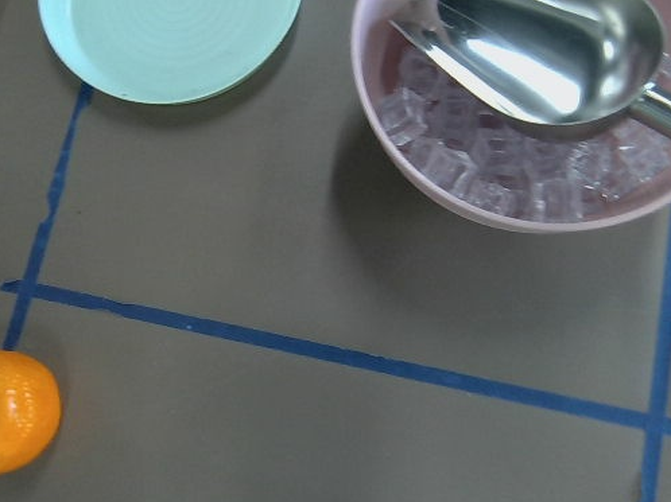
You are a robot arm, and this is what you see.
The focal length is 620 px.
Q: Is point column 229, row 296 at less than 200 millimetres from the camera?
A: no
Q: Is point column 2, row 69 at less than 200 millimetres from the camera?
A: no
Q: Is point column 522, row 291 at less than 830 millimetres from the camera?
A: yes
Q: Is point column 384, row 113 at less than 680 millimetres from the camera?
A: yes
